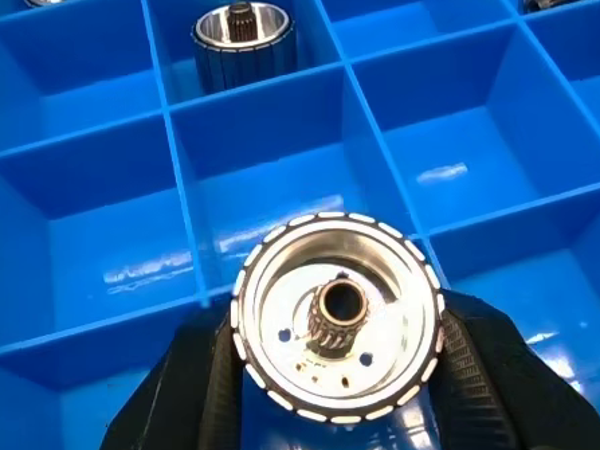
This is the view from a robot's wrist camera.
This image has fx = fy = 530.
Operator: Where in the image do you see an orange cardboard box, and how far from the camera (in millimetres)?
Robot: Not found
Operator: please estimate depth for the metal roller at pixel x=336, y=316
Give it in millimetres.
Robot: 92 mm
